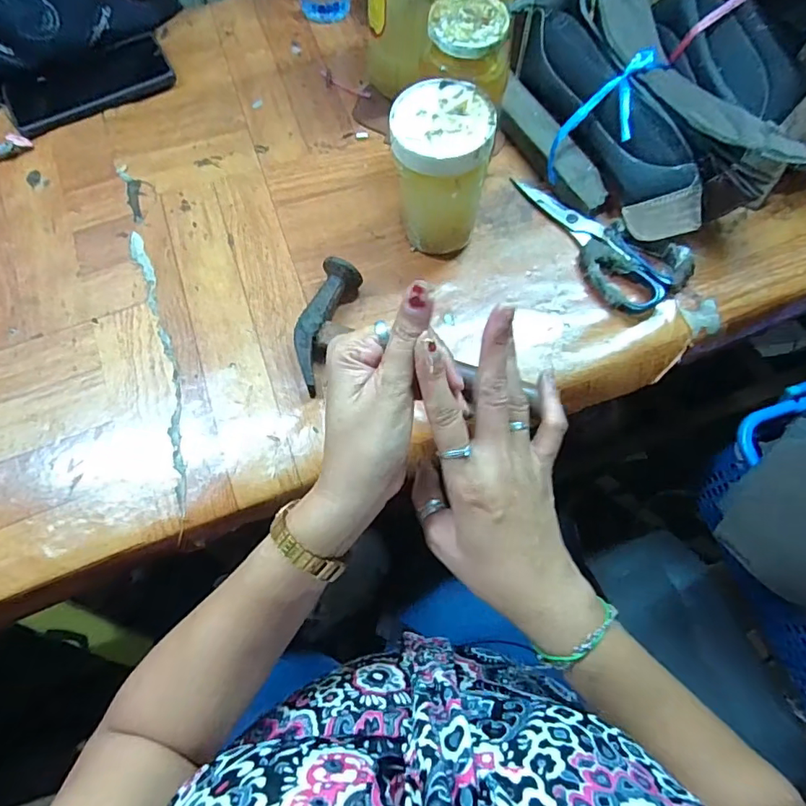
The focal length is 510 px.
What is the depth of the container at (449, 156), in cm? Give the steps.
Edges: (442, 78), (442, 255)
Physical size ≈ 14.8 cm
Apparent size = 255 − 78 = 177 px
Distance from the camera = focal length × physical size ÷ apparent size = 510 × 14.8 ÷ 177 = 42.6 cm
